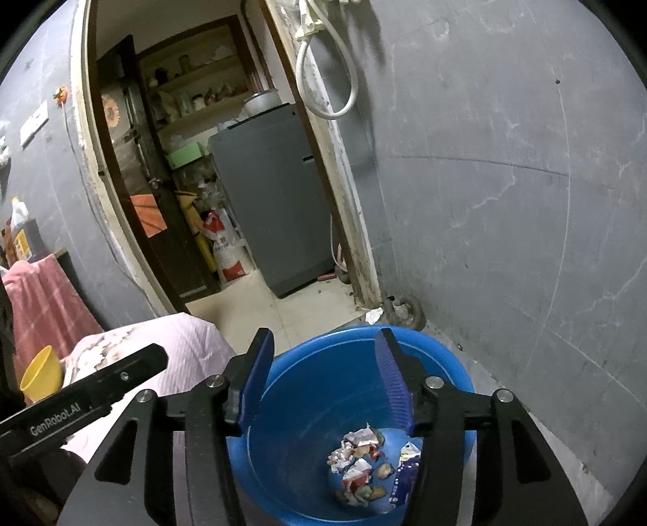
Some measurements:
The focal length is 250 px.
Q1. The spot at [364, 300] — depth in millimeters?
A1. 969

Q2. The spot at [392, 345] — depth in millimeters?
A2. 101

Q3. The spot at [315, 331] — depth in millimeters?
A3. 983

Q4. The spot at [250, 123] — depth in millimeters?
A4. 882

Q5. The spot at [299, 237] — depth in millimeters?
A5. 1142

Q6. The spot at [463, 266] — depth in millimeters?
A6. 544

Q7. depth from camera for the spot at [153, 242]
[millimeters]
A7. 1302

Q8. The spot at [250, 123] and the spot at [299, 237]: distance in millimeters?
A8. 564

